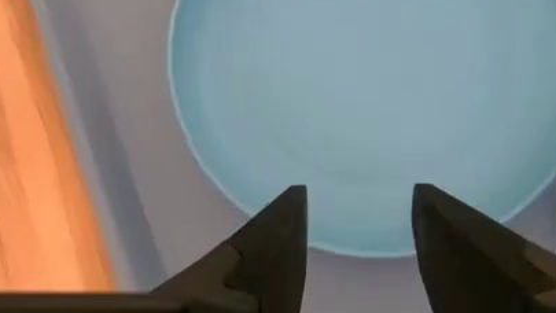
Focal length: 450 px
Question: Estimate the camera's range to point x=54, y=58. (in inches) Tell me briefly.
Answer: Point x=54, y=58 sits 13.0 in from the camera.

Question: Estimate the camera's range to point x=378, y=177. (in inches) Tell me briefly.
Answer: Point x=378, y=177 sits 10.5 in from the camera.

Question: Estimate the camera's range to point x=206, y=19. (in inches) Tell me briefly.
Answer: Point x=206, y=19 sits 12.0 in from the camera.

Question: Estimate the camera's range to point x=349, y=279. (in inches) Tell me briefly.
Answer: Point x=349, y=279 sits 10.6 in from the camera.

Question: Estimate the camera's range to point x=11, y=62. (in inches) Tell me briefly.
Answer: Point x=11, y=62 sits 13.5 in from the camera.

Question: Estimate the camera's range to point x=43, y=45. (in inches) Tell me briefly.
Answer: Point x=43, y=45 sits 13.3 in from the camera.

